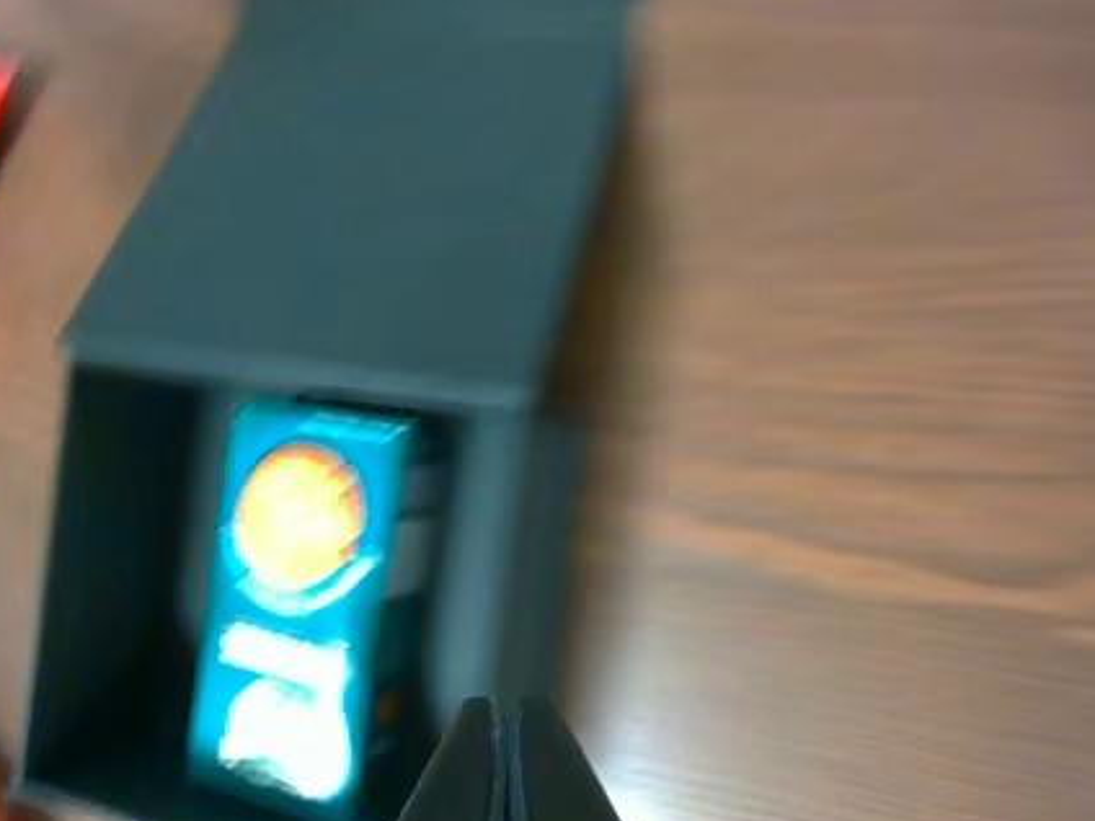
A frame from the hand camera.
Is the teal packet slimmer than 7 cm? Answer yes or no.
=> no
Does the teal packet need to be pushed right or left to be horizontally centred in the photo?
=> right
